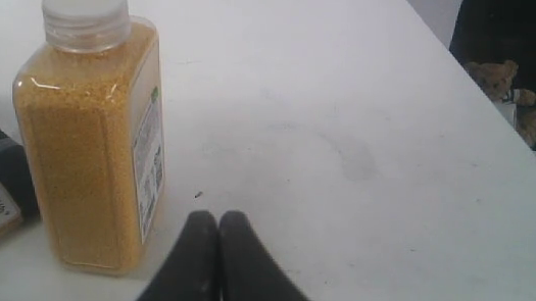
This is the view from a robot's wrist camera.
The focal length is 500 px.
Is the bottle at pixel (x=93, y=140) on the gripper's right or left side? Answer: Confirmed: left.
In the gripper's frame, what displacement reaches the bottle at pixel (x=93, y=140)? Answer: The gripper should go 5.6 cm left, 2.1 cm down and 12.2 cm forward.
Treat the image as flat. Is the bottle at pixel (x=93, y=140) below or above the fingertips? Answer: The bottle at pixel (x=93, y=140) appears above the fingertips in the image.
